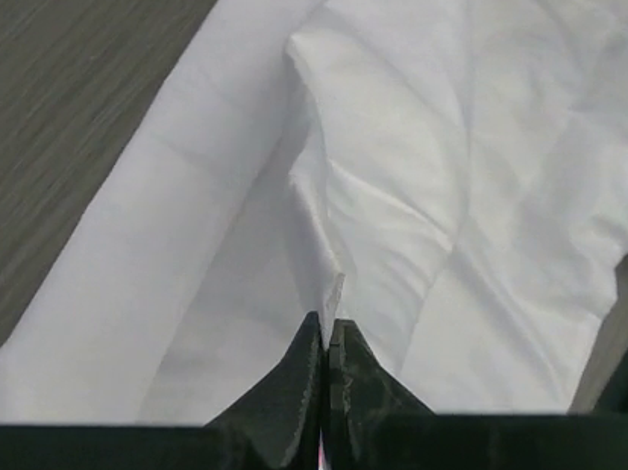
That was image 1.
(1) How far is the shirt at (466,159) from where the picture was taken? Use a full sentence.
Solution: The scene depth at the shirt at (466,159) is 35.3 cm.
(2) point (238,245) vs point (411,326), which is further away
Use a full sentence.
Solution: Between point (411,326) and point (238,245), the one that lies farther from the camera is point (238,245).
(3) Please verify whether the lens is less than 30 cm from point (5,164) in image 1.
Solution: nope
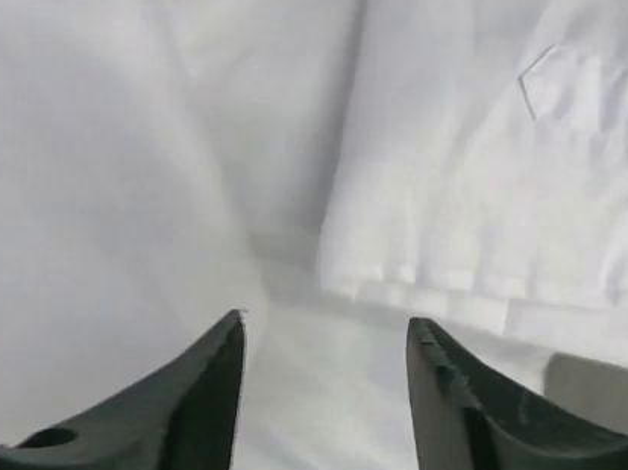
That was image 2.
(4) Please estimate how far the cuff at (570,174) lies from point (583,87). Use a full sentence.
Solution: From the cuff at (570,174) to point (583,87) it is 3.6 cm.
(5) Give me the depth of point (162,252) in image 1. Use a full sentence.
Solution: The depth of point (162,252) in image 1 is 40.5 cm.
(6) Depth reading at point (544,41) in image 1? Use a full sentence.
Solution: Relative to the camera, point (544,41) in image 1 sits at a depth of 44.5 cm.
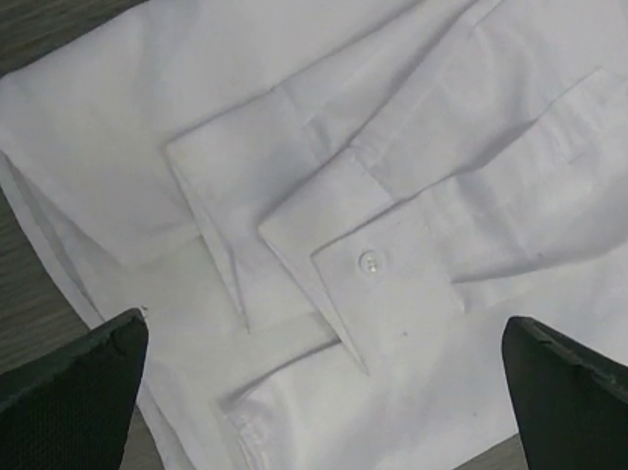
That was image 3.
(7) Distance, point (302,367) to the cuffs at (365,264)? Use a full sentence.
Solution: The distance from point (302,367) to the cuffs at (365,264) is 5.9 cm.
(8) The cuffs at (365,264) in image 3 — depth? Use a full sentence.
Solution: The estimated depth of the cuffs at (365,264) in image 3 from the camera is 28.5 cm.
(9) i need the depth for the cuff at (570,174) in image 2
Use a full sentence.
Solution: The cuff at (570,174) in image 2 sits 23.9 cm from the camera.
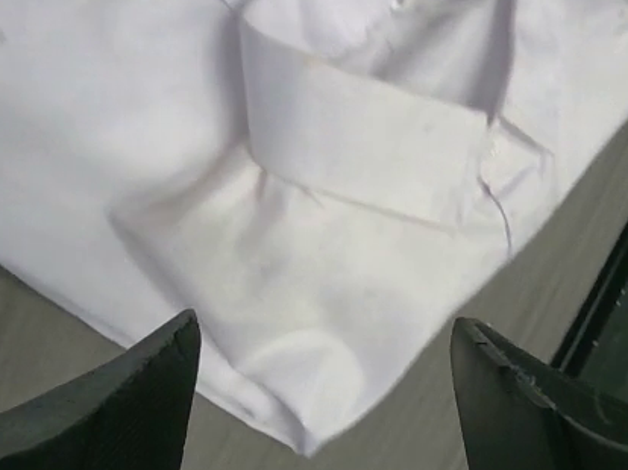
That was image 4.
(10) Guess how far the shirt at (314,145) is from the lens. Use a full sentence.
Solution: The camera's distance to the shirt at (314,145) comes out to 22.0 cm.
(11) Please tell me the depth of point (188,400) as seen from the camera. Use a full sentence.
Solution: Relative to the camera, point (188,400) sits at a depth of 13.9 cm.
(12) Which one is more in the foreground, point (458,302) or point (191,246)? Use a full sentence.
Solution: Of point (458,302) and point (191,246), the shallower in depth is point (191,246).
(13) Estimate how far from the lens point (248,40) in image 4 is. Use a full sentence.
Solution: Point (248,40) in image 4 sits 21.0 cm from the camera.
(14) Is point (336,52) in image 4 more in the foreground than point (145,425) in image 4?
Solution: nope
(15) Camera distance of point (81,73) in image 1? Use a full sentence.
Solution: From the lens, point (81,73) in image 1 is about 43.6 cm away.
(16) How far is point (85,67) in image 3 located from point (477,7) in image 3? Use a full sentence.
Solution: The real-world distance between point (85,67) in image 3 and point (477,7) in image 3 is approximately 17.7 cm.
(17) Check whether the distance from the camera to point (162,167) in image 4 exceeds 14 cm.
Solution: yep
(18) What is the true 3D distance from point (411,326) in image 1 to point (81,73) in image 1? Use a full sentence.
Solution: The estimated distance from point (81,73) in image 1 to point (411,326) in image 1 is 29.7 cm.
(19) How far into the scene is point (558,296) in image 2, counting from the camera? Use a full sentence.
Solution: The estimated depth of point (558,296) in image 2 from the camera is 24.6 cm.
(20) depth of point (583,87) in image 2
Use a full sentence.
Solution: Seen from the camera, point (583,87) in image 2 lies at a depth of 23.7 cm.
